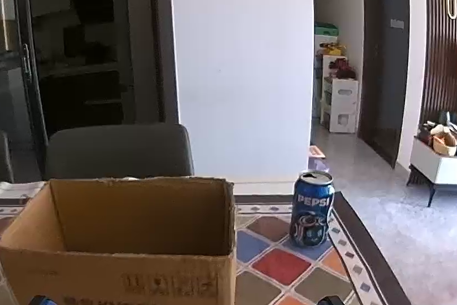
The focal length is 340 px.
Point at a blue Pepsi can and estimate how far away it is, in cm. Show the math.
Pixel: (313, 210)
Endpoints: (307, 246), (316, 170)
Size in the image = √((316 − 307)² + (246 − 170)²) = 77 px
Actual size ≈ 11.7 cm
Distance = focal length × actual size ÷ size in the image = 340 × 11.7 ÷ 77 = 51.7 cm
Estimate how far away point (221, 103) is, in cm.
141.7
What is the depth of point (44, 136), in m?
1.65
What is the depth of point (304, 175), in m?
0.49
